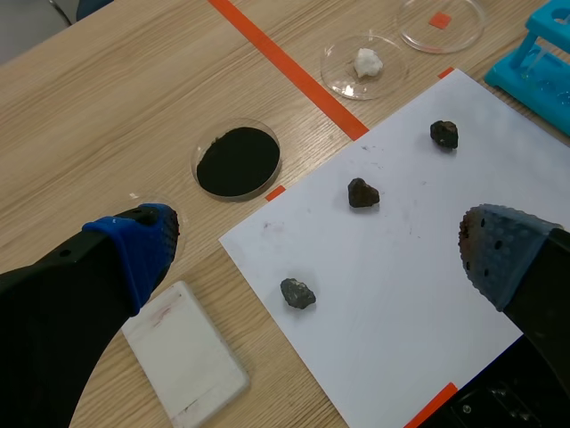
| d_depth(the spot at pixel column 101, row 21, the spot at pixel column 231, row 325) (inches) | 7 |
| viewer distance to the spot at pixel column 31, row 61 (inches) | 18 |
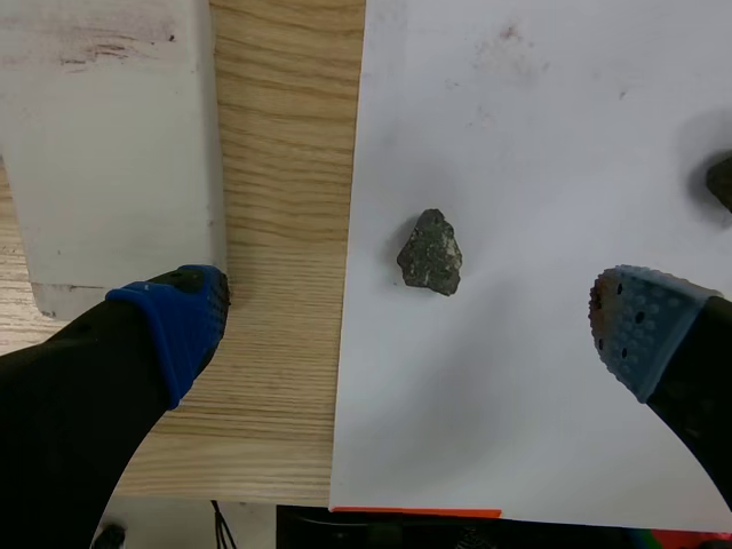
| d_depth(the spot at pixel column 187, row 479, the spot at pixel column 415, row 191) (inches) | 2 |
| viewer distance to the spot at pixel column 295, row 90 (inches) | 5 |
